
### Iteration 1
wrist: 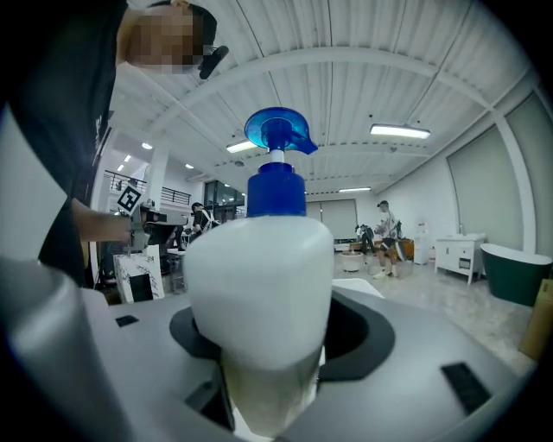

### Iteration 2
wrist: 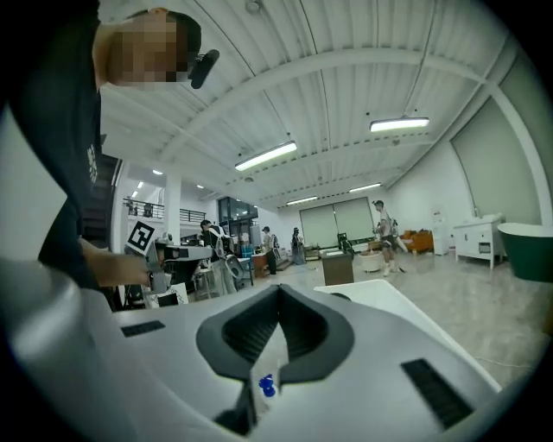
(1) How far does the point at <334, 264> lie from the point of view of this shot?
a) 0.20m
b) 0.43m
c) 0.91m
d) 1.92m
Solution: d
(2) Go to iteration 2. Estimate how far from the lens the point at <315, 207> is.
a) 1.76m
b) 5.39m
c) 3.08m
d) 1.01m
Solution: b
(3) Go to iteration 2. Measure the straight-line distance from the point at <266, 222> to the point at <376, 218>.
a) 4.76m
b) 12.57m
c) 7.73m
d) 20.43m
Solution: a
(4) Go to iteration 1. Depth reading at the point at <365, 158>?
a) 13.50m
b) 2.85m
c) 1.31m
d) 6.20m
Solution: b
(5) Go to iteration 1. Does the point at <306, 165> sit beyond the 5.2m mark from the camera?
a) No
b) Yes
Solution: a
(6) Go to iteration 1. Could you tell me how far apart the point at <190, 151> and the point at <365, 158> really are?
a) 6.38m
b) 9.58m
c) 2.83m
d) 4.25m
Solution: d
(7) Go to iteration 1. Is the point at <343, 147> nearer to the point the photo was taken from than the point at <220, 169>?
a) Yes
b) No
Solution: a
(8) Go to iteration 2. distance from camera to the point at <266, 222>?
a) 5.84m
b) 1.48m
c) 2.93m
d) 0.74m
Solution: a
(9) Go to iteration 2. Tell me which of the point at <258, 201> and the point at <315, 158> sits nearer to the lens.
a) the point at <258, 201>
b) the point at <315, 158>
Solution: b
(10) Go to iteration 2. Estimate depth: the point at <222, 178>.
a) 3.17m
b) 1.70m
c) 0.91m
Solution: a
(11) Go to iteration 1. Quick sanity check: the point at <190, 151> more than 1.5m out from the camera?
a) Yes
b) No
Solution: a
